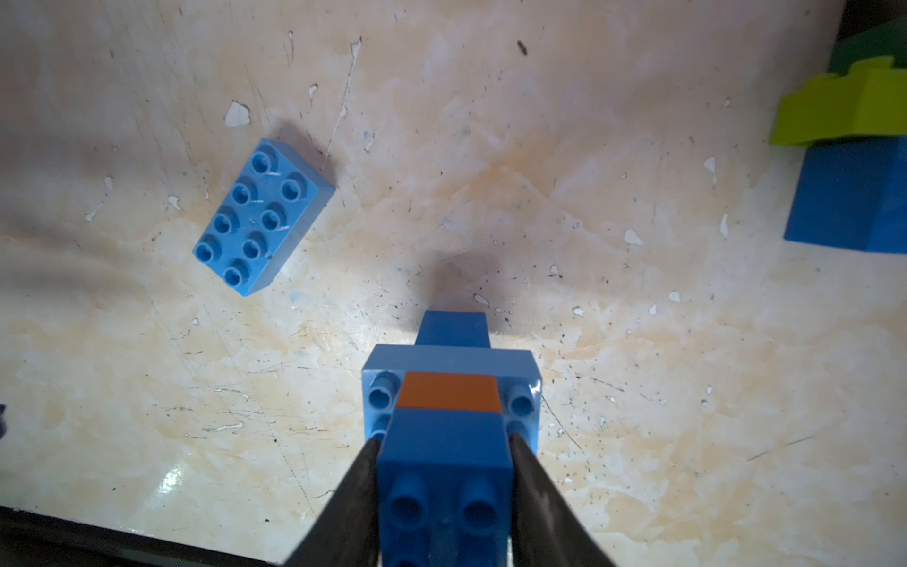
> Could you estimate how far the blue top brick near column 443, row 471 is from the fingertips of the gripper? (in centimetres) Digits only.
2
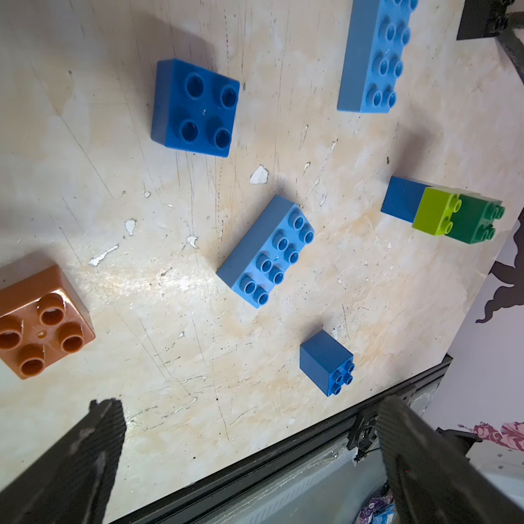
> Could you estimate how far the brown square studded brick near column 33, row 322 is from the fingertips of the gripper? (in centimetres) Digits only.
9
